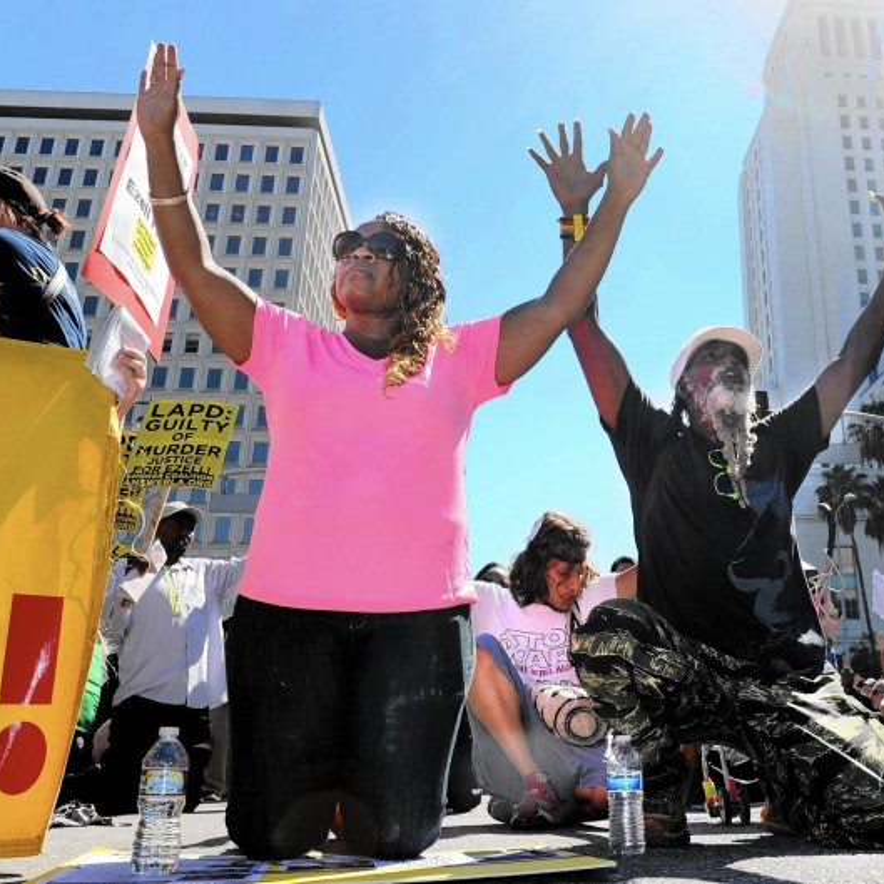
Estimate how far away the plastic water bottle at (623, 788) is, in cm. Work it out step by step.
Opposite edges: (623, 734), (627, 856)
True size: about 39.0 cm
Size in pixels = sqrt((627 - 623)^2 + (856 - 734)^2) = 122 px
Focal length: about 920 px
Depth = focal length * true size / size in pixels = 920 * 39.0 / 122 = 294.1 cm
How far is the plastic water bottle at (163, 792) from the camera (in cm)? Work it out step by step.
Opposite edges: (169, 726), (153, 875)
True size: about 40.6 cm
Size in pixels = sqrt((169 - 153)^2 + (875 - 726)^2) = 150 px
Depth = focal length * true size / size in pixels = 920 * 40.6 / 150 = 249.0 cm
